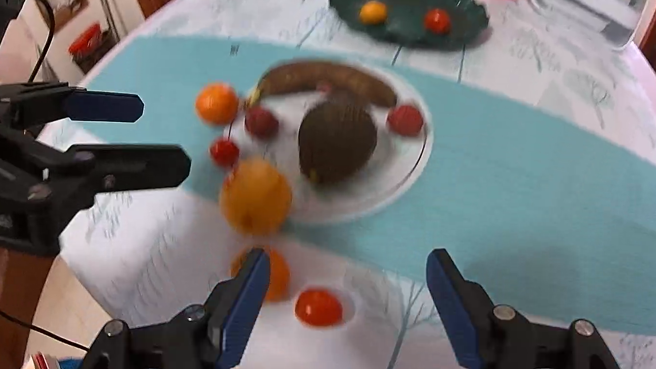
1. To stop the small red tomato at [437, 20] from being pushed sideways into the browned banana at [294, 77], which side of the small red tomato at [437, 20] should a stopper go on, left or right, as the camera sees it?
left
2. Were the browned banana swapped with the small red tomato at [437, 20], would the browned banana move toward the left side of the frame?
no
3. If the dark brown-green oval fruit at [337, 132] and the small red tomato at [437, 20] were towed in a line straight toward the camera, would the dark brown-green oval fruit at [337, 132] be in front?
yes
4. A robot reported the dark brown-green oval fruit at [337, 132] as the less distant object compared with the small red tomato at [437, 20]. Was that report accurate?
yes
